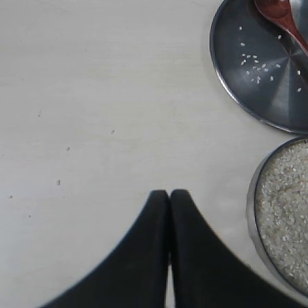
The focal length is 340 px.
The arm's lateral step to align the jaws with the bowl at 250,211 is 2.8 inches right.
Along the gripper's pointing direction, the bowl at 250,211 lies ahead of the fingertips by 5.8 inches.
